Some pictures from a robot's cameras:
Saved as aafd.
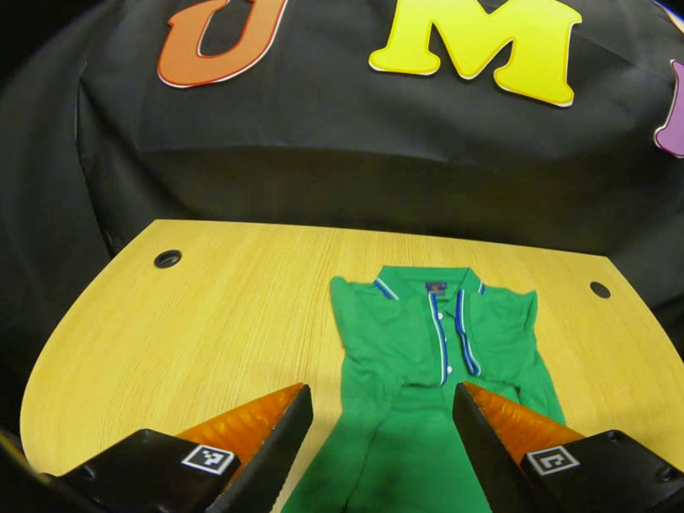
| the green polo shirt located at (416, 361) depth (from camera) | 0.275 m |
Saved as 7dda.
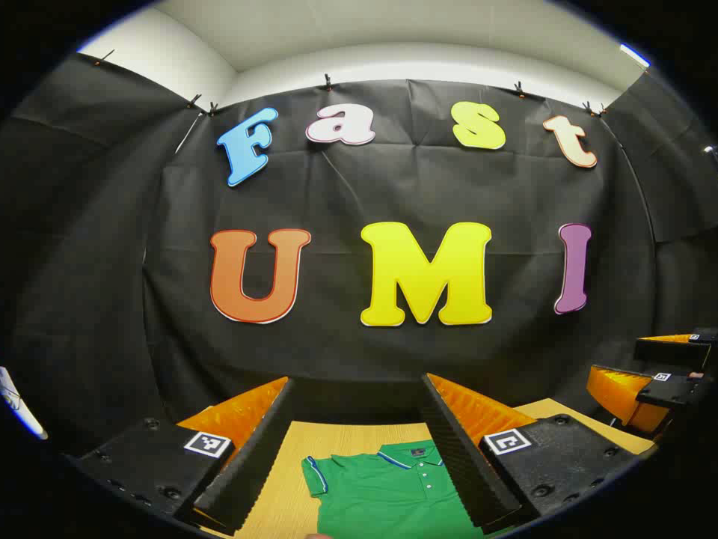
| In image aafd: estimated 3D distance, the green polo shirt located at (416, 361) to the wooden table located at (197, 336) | 0.276 m |
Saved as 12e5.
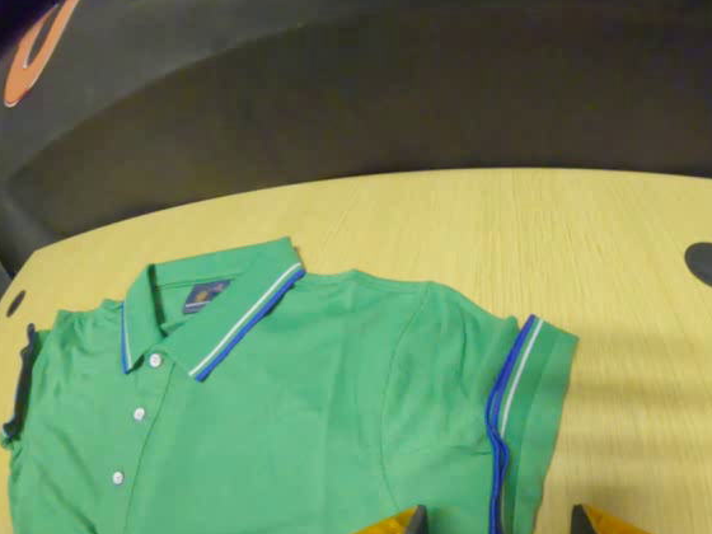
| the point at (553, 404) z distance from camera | 0.157 m |
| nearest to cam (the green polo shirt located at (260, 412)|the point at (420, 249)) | the green polo shirt located at (260, 412) |
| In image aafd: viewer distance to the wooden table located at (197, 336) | 0.296 m |
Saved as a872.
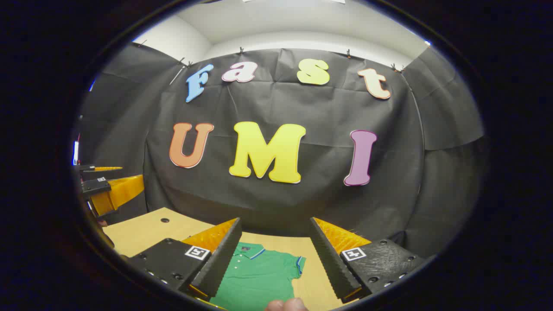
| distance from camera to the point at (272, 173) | 0.631 m |
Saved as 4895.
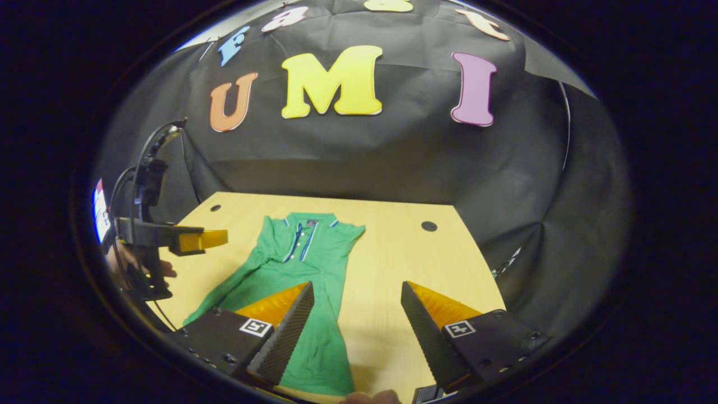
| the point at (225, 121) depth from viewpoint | 0.529 m |
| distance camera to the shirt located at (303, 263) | 0.401 m |
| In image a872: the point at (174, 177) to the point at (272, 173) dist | 0.599 m |
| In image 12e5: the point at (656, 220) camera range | 0.242 m |
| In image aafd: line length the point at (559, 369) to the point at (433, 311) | 0.198 m |
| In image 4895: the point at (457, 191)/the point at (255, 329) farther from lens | the point at (457, 191) |
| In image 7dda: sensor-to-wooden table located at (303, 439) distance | 0.394 m |
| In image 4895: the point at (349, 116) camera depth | 0.472 m |
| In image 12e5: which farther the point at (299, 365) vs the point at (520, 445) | the point at (299, 365) |
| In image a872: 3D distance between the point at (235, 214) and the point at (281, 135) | 0.486 m |
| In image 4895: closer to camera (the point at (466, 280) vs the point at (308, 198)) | the point at (466, 280) |
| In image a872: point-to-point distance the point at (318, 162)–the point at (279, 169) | 0.175 m |
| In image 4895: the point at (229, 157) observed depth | 0.619 m |
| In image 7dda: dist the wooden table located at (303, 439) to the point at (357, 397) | 0.176 m |
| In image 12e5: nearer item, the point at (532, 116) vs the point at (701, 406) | the point at (701, 406) |
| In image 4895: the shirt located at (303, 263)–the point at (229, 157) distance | 0.638 m |
